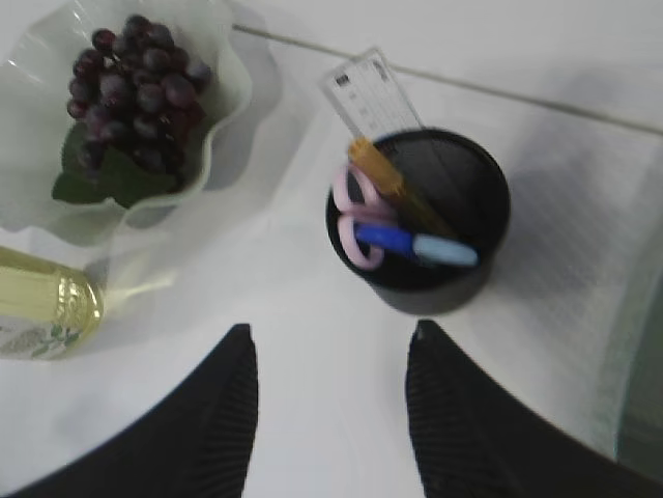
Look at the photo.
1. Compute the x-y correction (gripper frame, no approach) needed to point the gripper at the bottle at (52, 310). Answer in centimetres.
left: 17.5 / down: 11.1
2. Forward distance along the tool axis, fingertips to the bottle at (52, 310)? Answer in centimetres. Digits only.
18.4
